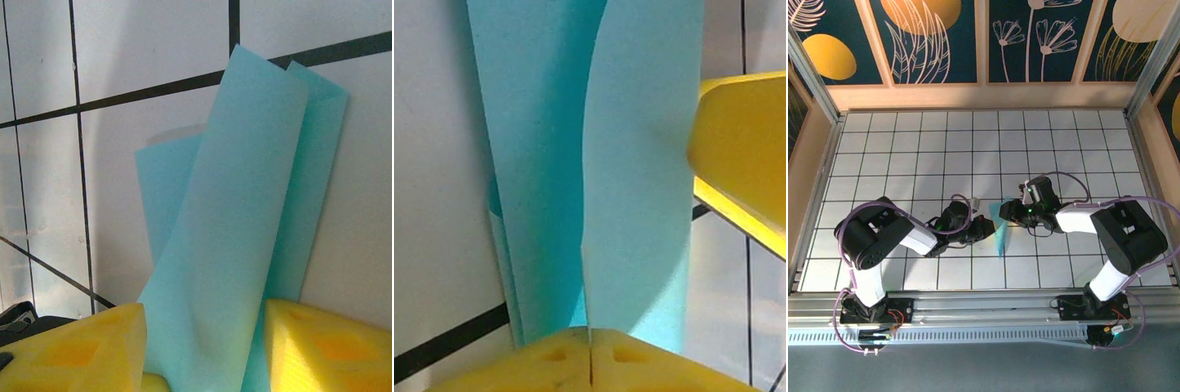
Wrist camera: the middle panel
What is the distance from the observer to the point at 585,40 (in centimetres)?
10.3

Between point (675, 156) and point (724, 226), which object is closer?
point (675, 156)

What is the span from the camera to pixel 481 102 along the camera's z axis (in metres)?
0.084

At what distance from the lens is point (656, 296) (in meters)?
0.118

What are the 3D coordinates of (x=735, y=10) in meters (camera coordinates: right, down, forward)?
(0.052, -0.066, 0.179)

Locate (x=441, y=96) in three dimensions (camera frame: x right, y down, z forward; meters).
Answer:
(-0.023, -0.015, 0.077)

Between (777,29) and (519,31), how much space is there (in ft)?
0.558

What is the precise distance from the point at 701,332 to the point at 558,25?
11.2 centimetres

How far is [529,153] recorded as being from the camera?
0.304ft

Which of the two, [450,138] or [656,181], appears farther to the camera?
[656,181]

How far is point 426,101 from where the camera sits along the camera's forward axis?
7.5 cm

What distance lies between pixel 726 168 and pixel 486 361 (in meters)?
0.052

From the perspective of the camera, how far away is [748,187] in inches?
3.13

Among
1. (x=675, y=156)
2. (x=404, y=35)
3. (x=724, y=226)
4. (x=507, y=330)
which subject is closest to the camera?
(x=404, y=35)

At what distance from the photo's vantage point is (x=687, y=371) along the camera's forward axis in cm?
7.6

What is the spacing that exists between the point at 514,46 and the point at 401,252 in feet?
0.131

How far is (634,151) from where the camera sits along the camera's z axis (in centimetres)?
10.7

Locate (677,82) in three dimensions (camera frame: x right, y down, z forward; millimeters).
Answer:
(19, -25, 112)

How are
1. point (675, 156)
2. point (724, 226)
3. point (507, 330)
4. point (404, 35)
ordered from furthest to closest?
point (724, 226), point (675, 156), point (507, 330), point (404, 35)

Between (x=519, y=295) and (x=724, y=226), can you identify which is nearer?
(x=519, y=295)

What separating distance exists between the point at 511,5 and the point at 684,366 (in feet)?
0.213

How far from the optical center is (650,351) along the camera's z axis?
0.271 feet
